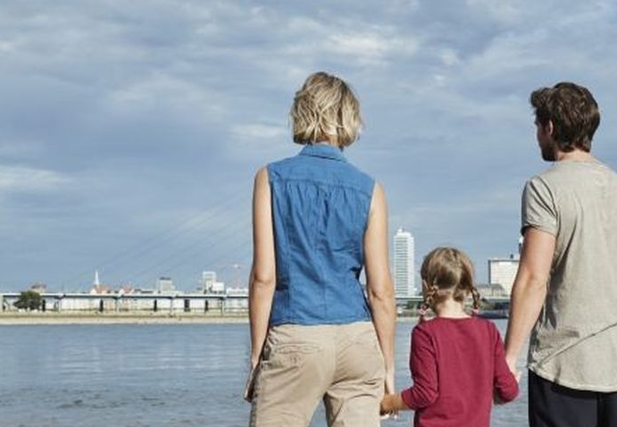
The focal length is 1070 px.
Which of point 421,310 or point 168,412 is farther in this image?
point 168,412

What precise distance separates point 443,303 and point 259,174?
92cm

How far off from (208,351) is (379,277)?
43939 mm

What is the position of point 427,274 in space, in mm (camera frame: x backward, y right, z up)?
(-4445, 491, -255)

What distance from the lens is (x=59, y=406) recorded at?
1720 cm

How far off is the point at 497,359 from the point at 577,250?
0.60 metres

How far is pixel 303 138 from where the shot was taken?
4.46 meters

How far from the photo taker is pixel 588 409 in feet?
15.0

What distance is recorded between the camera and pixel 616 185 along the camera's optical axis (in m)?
4.74

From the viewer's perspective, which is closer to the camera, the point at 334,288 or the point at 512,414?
the point at 334,288

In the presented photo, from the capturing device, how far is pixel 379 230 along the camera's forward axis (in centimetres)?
434

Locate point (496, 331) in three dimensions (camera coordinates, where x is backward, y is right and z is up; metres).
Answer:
(-4.17, 0.73, -0.46)

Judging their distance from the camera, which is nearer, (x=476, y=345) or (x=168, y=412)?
(x=476, y=345)

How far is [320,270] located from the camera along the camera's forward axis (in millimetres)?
4233

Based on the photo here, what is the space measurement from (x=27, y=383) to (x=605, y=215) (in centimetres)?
2073

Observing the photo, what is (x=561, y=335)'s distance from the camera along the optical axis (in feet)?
15.1

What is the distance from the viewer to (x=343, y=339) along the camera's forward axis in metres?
4.20

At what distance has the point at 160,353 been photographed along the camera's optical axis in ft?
145

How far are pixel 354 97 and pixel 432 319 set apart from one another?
0.99 m

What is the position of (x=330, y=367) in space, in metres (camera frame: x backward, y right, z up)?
(-4.19, 0.09, -0.61)

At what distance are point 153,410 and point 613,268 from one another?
12.7m
